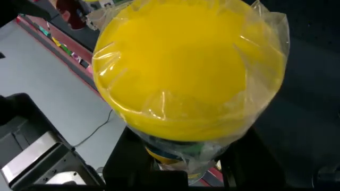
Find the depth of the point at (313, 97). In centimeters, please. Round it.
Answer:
32 cm
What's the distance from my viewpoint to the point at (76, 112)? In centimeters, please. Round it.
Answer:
142 cm
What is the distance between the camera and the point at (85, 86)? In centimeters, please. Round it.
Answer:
150 cm
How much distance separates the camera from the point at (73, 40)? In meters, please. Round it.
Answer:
0.49 m
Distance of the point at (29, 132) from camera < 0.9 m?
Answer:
yes
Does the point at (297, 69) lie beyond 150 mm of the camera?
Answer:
yes
